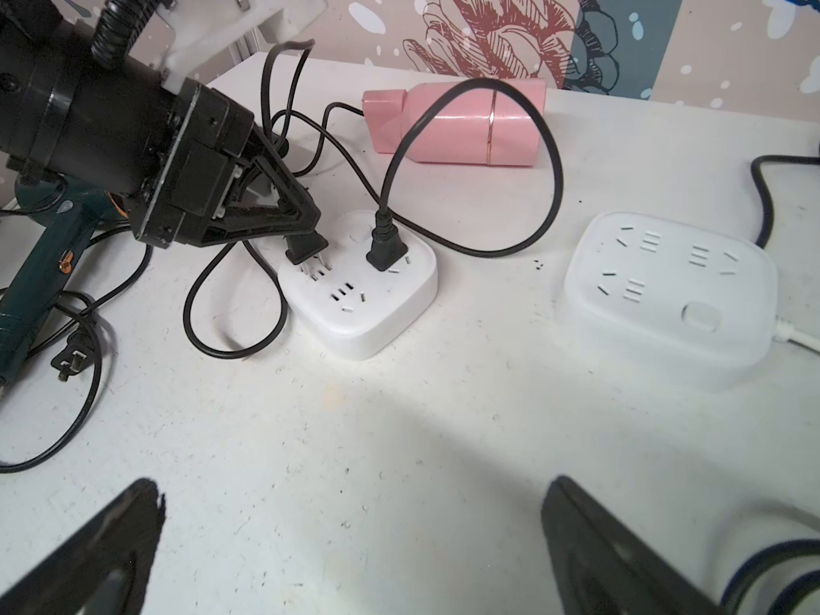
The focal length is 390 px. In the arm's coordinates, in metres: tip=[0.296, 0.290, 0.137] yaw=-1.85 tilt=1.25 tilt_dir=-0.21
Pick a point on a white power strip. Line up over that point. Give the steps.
White power strip: pixel (357, 305)
Spot straight below the gripper: (401, 588)
Error right in the picture ≈ -0.016 m
Error up in the picture ≈ 0.135 m
Picture right, in the arm's axes = (cos(yaw), sin(yaw)) = (cos(-1.85), sin(-1.85)) = (-0.276, -0.961)
Picture up, in the arm's axes = (-sin(yaw), cos(yaw)) = (0.961, -0.276)
Move = error right × picture right + error up × picture up = -0.016 × (-0.276, -0.961) + 0.135 × (0.961, -0.276) = (0.134, -0.022) m
Goal = tip + move = (0.296, 0.290) + (0.134, -0.022) = (0.430, 0.268) m
Length of the move = √(0.134² + (-0.022)²) = 0.136 m
Lined up before moving (within 0.02 m)? 0.136 ≥ 0.02, so no
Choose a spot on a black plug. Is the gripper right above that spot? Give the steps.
Black plug: pixel (388, 247)
Spot straight below the gripper: (401, 588)
Error right in the picture ≈ 0.008 m, after correcting for the viewing angle (in raw pixels, the point is left of the landing spot)
Error up in the picture ≈ 0.165 m
Picture right, in the arm's axes = (cos(yaw), sin(yaw)) = (cos(-1.85), sin(-1.85)) = (-0.276, -0.961)
Picture up, in the arm's axes = (-sin(yaw), cos(yaw)) = (0.961, -0.276)
Move = error right × picture right + error up × picture up = 0.008 × (-0.276, -0.961) + 0.165 × (0.961, -0.276) = (0.156, -0.053) m
Goal = tip + move = (0.296, 0.290) + (0.156, -0.053) = (0.452, 0.237) m
Length of the move = √(0.156² + (-0.053)²) = 0.165 m
Lined up (within 0.02 m)? 0.165 ≥ 0.02, so no
